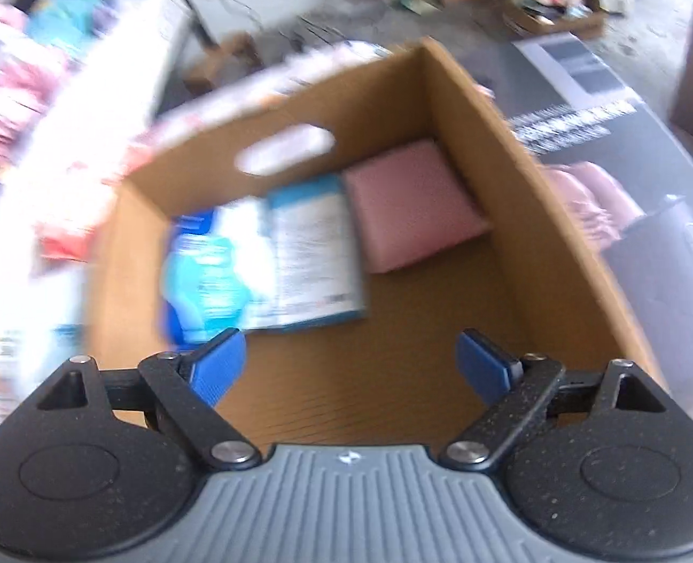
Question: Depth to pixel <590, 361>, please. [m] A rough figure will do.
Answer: 0.17 m

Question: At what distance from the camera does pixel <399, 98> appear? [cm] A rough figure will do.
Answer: 28 cm

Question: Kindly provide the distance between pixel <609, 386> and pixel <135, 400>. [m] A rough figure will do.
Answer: 0.11 m

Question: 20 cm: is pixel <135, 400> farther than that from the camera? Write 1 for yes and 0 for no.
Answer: 0

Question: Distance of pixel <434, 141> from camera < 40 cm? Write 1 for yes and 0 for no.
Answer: 1

